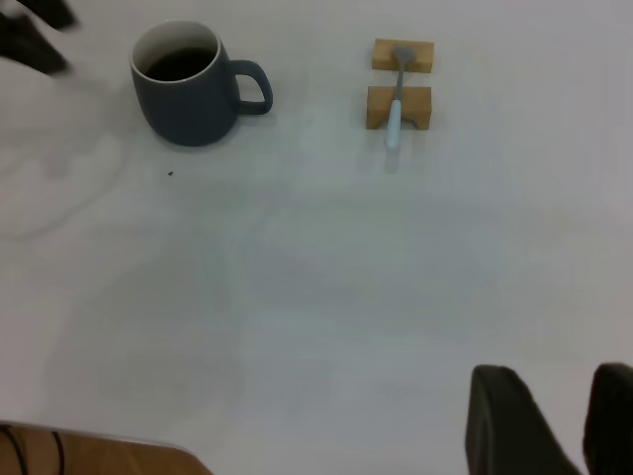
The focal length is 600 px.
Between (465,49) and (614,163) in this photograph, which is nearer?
(614,163)

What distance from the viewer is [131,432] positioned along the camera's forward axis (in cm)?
45.2

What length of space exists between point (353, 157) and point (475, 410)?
0.47 metres

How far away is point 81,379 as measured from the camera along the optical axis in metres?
0.47

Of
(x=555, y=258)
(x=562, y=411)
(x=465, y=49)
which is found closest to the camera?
(x=562, y=411)

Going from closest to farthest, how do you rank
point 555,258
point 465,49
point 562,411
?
1. point 562,411
2. point 555,258
3. point 465,49

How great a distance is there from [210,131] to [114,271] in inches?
6.20

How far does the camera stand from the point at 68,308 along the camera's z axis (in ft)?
1.65

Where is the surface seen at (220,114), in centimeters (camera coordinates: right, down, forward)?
(-8.5, -12.0, 56.0)

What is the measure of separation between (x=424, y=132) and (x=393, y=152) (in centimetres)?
4.0

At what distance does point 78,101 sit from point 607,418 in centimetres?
60.2

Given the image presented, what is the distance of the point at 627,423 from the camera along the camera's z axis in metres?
0.11

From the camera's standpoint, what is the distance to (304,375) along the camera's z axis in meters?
0.47

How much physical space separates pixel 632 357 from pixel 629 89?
282 millimetres

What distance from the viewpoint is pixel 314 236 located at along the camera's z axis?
1.738ft

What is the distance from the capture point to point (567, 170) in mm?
555

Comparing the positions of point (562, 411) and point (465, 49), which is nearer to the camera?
point (562, 411)

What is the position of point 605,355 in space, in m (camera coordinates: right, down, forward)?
(0.227, 0.087, 0.469)

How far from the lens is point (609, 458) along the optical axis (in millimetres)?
119

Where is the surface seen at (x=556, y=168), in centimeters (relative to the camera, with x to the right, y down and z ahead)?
(22.5, -6.8, 55.7)

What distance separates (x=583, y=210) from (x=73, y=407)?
0.45 metres

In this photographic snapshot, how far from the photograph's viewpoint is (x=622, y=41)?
0.63 m

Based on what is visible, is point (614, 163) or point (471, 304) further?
point (614, 163)
